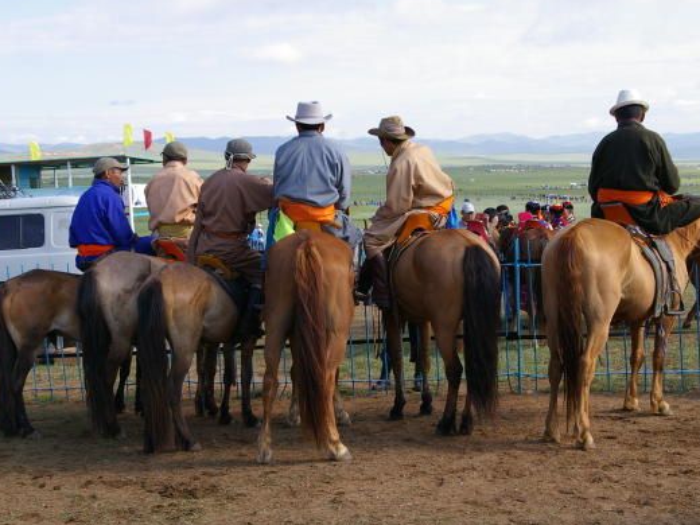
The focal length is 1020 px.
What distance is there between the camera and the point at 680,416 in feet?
29.2

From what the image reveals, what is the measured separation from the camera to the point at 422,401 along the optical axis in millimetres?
9314

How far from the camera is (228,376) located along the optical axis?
904 cm

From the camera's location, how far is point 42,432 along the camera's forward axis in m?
9.17

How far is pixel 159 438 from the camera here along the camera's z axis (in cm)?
802

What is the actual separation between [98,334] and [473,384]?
10.1 ft

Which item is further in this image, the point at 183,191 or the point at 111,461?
the point at 183,191

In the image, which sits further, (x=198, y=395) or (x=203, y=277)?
(x=198, y=395)

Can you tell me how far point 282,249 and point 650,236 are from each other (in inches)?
126

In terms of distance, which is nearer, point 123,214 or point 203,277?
point 203,277

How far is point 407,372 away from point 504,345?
7.42ft

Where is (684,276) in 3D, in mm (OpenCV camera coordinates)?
(2876, 122, 8797)

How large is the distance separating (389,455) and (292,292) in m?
1.47

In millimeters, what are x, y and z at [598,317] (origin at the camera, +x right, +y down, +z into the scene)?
(1882, 413, 7754)

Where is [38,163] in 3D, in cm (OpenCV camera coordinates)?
(-712, -226, 2337)

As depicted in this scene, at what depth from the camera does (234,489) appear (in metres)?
7.02

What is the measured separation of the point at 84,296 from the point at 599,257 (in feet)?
13.6

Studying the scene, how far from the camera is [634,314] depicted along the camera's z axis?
8.35 meters

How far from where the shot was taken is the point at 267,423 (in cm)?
770

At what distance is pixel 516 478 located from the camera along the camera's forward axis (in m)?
7.06

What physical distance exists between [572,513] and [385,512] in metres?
1.14
